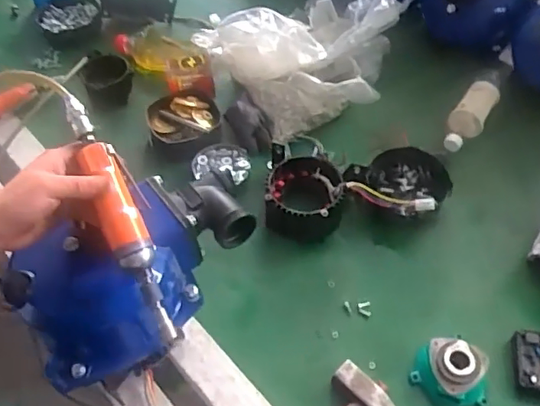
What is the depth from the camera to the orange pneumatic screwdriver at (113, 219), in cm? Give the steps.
Edges: (76, 97), (166, 343)
True size across the line of sight ~ 27.8 cm
Size in the image = sqrt((166 - 76)**2 + (343 - 97)**2) = 262 px
Focal length ~ 560 px
Depth = focal length * true size / size in the image = 560 * 27.8 / 262 = 59.4 cm
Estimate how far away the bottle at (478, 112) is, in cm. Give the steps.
Edges: (508, 65), (445, 149)
True size across the line of sight ~ 20.6 cm
Size in the image = sqrt((508 - 445)**2 + (149 - 65)**2) = 105 px
Depth = focal length * true size / size in the image = 560 * 20.6 / 105 = 109.9 cm
